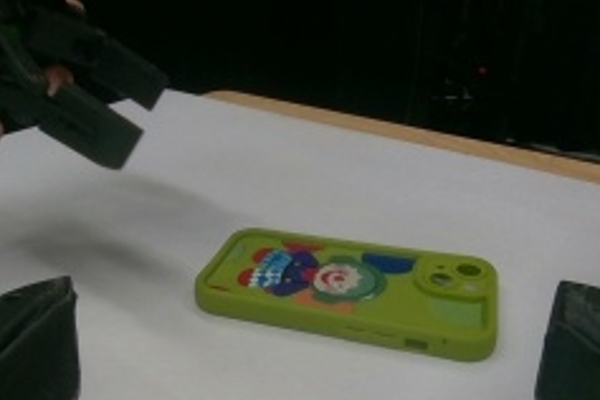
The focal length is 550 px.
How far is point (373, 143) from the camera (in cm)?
49.5
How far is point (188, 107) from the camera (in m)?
0.618
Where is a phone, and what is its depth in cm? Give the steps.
Pixel: (401, 297)
Edge pixels: (202, 270), (498, 312)
Span in the image = √((498 - 202)² + (312 - 270)²) = 299 px
True span ≈ 15.0 cm
Depth = focal length × true span / span in the image = 550 × 15.0 / 299 = 27.6 cm
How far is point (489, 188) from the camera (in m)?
0.404
